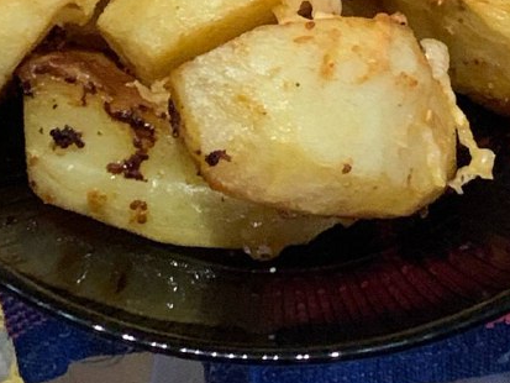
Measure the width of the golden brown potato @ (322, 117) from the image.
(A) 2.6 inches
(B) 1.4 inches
B
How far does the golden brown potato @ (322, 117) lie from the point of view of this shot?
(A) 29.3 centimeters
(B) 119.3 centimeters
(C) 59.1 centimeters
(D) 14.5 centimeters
A
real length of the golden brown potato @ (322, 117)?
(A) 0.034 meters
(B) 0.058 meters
B
